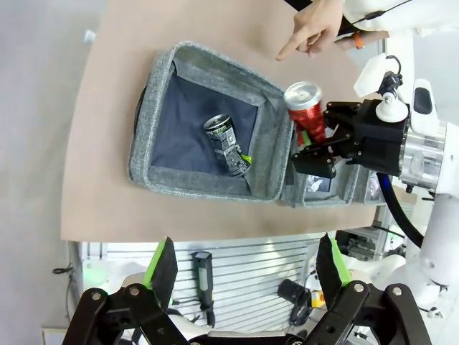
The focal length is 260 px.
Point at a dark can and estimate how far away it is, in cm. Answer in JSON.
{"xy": [219, 129], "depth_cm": 43.7}
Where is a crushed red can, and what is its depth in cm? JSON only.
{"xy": [303, 96], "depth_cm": 31.7}
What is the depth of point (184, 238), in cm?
48.5
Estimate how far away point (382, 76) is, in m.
0.227
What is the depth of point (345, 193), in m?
0.754
